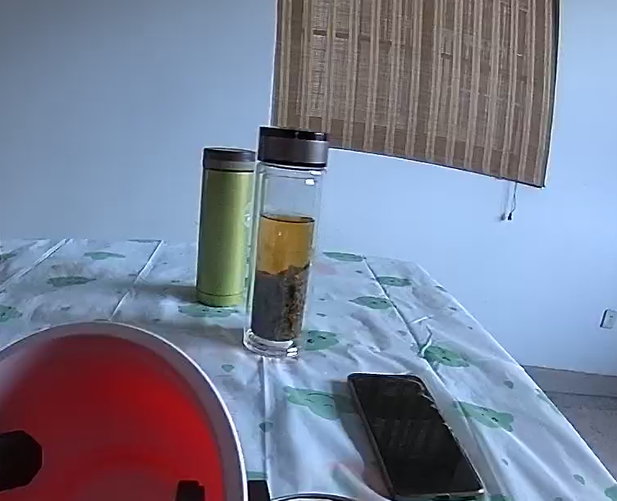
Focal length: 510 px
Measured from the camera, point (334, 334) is fifty-five centimetres away.
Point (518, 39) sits one hundred eighty-six centimetres from the camera.
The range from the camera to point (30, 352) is thirteen centimetres.
